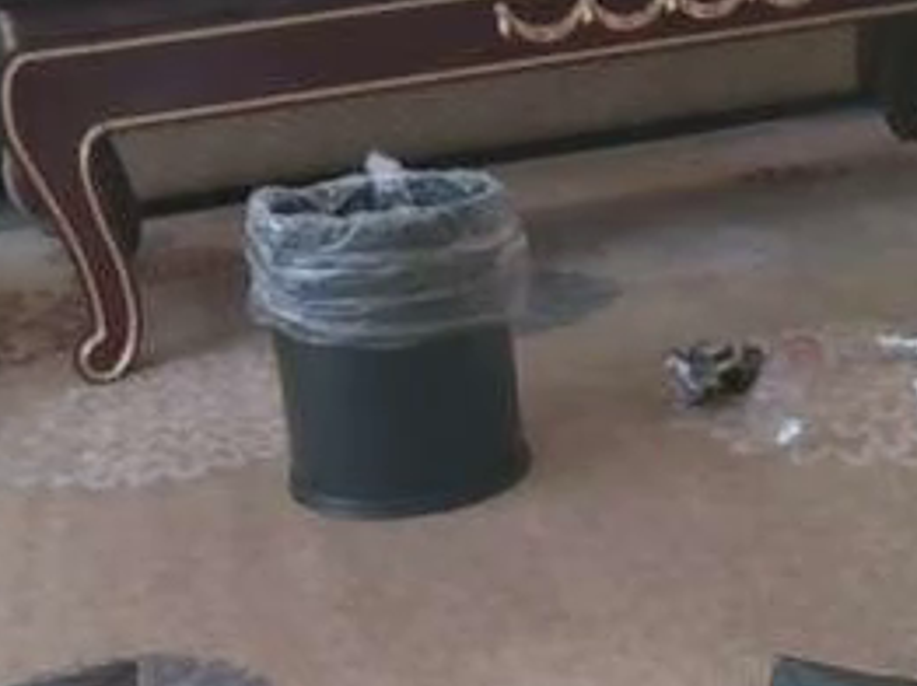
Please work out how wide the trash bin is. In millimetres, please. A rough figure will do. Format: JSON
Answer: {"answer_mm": 197}
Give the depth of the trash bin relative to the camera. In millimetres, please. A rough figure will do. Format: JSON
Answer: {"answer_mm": 1132}
